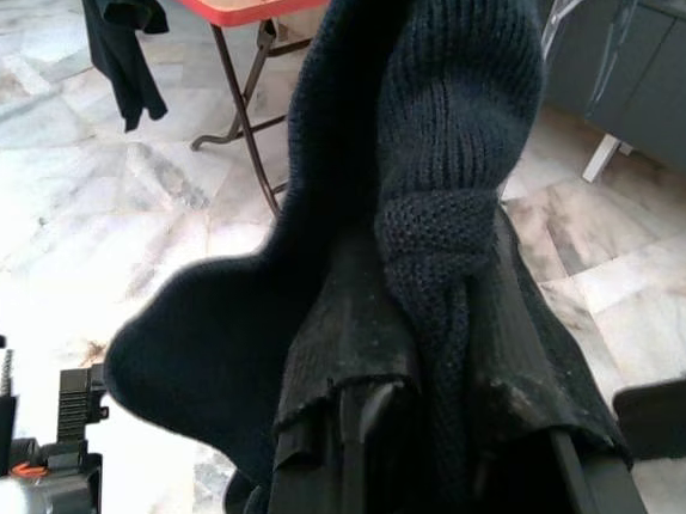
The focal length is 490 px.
### Estimate the distance between the camera and point [679, 12]. Measure in centimeters. Roughly is fine.
approx. 98 cm

### Calculate the distance from point [301, 230] to point [519, 80]. Measure in centimeters. Roughly is fine.
approx. 4 cm

### Of point [273, 285] and point [68, 280], which sits deeper in the scene?
point [68, 280]

### How far from point [93, 153] is point [185, 491] (centimeters)? Roughly is fine.
approx. 99 cm

